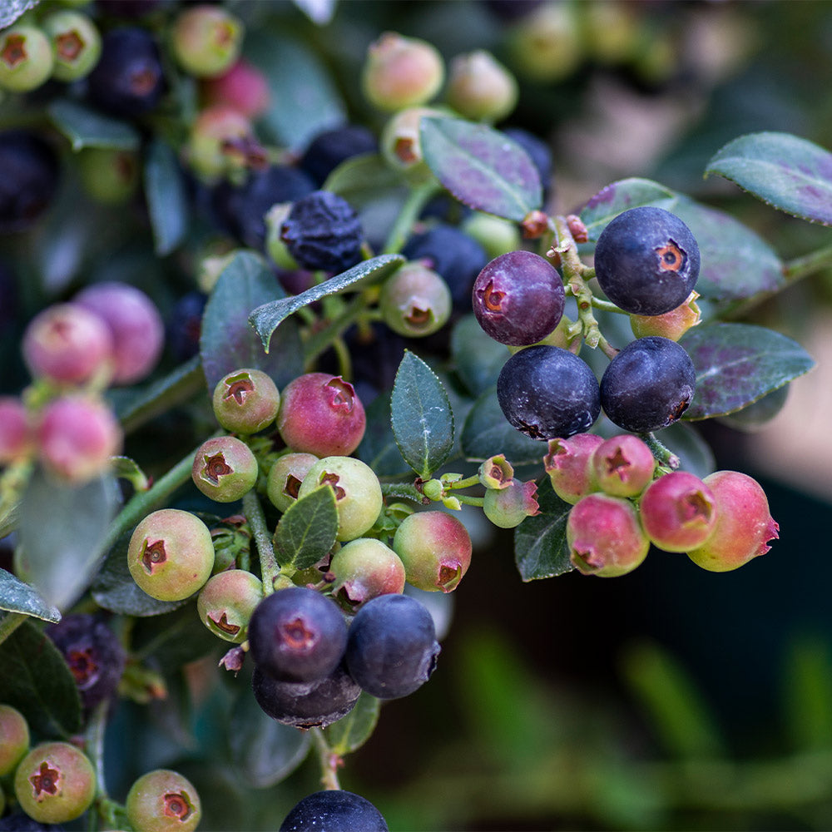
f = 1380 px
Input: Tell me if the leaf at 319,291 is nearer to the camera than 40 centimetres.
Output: Yes.
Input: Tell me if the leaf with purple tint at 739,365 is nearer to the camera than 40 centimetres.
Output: Yes.
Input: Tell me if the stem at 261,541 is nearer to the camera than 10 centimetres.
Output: No.
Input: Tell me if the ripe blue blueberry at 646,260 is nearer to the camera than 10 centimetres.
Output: No.
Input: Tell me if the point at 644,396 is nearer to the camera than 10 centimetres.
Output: No.
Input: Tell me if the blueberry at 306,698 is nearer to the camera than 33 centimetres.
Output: Yes.
